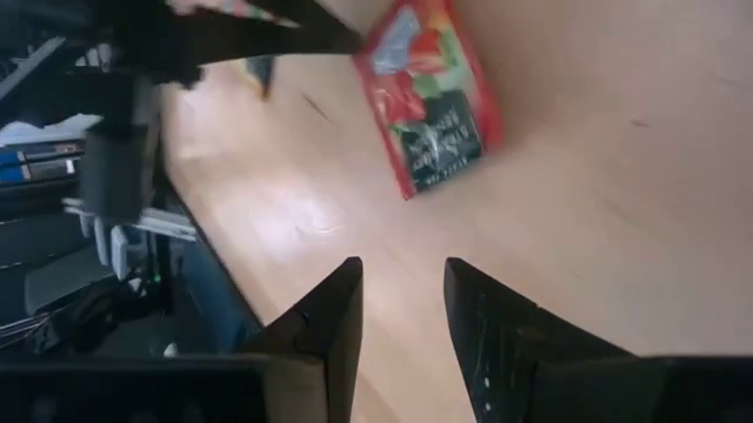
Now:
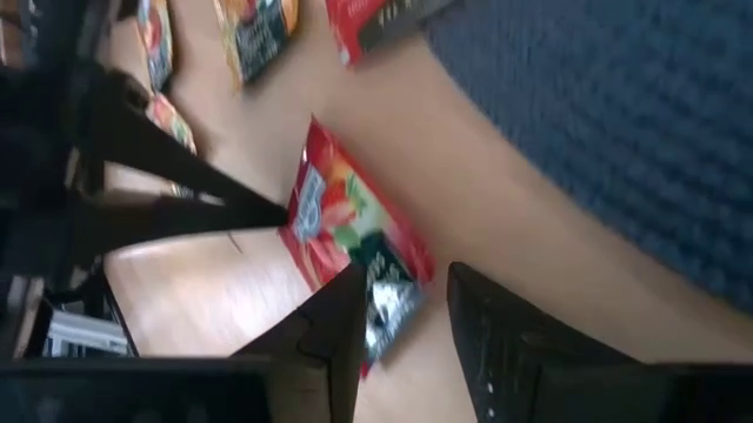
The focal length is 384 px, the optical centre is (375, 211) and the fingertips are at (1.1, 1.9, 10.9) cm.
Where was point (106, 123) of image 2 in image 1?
out of view
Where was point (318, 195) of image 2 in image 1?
[408, 38]
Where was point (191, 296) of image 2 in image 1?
[272, 184]
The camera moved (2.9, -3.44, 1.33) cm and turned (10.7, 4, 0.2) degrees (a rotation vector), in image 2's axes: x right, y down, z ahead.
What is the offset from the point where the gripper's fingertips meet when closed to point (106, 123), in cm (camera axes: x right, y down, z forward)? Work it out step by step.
In image 1: out of view, so can't triangulate
Depth by eye ≈ 12.0 cm
Right of the camera = (x - centre x) · depth / focal length = (106 - 375) · 12.0 / 384 = -8.4 cm
Down from the camera = (y - centre y) · depth / focal length = (123 - 211) · 12.0 / 384 = -2.8 cm
Offset = (right, down, depth) - fingertips = (-8.4, -2.8, 12.0) - (1.1, 1.9, 10.9) = (-9.5, -4.7, 1.1) cm
Would the fingertips close on that exact spot? no
